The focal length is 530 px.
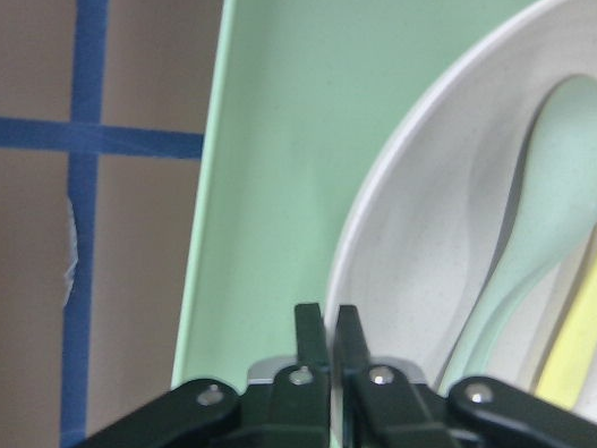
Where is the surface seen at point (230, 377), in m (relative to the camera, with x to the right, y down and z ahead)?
(-0.030, 0.067, 0.234)

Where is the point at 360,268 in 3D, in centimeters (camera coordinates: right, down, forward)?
(1.9, 1.4, 16.3)

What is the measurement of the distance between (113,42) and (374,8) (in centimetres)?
10.0

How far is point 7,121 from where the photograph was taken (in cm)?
17.1

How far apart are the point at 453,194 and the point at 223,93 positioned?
90mm

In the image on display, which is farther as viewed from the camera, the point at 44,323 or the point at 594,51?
the point at 44,323

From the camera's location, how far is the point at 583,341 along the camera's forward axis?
21.9 cm

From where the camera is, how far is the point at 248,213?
21.4 centimetres

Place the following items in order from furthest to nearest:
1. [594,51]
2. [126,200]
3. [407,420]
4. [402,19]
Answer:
[402,19] > [126,200] > [594,51] > [407,420]

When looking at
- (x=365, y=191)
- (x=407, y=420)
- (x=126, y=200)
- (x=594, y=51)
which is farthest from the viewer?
(x=126, y=200)

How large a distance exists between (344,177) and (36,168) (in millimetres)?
119

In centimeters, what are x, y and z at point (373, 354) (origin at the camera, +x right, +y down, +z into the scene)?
(2.6, 4.5, 18.4)

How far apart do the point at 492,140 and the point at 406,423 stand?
10.8cm

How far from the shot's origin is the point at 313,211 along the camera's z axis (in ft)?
0.74

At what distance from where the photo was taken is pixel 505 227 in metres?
0.19

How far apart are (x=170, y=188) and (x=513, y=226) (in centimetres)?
12.4

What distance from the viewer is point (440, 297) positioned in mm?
189

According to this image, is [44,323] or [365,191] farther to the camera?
[44,323]

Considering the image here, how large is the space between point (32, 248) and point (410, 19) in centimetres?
17.0

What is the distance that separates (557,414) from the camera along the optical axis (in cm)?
10.1

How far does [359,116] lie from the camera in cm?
21.9

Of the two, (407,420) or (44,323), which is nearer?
(407,420)

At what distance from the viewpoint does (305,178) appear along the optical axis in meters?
0.22
